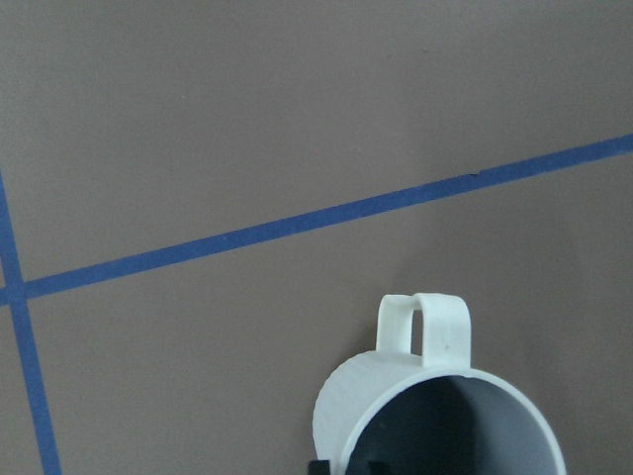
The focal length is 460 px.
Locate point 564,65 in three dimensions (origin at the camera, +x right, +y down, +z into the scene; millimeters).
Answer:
(144, -102, 267)

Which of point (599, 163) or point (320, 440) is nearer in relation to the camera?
point (320, 440)

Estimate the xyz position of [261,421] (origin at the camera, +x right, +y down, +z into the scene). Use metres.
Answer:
(-0.031, 0.101, 0.258)

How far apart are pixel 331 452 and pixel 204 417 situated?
3.98 inches

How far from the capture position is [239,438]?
258 millimetres

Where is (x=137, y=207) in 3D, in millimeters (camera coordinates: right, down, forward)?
(-103, -19, 264)

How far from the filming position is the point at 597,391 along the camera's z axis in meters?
0.258

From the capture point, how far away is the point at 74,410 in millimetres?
259

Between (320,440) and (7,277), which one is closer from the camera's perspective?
(320,440)

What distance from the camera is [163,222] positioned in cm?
26.4

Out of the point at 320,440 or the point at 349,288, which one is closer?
the point at 320,440

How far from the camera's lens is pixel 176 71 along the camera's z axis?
0.269 meters

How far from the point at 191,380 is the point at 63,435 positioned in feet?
0.257

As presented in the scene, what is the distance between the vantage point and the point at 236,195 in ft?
0.868

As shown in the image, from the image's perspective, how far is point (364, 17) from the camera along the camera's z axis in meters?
0.270

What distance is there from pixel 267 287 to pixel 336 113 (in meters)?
0.108

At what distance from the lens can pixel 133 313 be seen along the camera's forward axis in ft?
0.858

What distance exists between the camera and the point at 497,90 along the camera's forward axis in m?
0.267

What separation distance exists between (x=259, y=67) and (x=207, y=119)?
0.043m

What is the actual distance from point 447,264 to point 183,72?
0.620 ft

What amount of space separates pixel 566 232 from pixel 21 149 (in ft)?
1.043
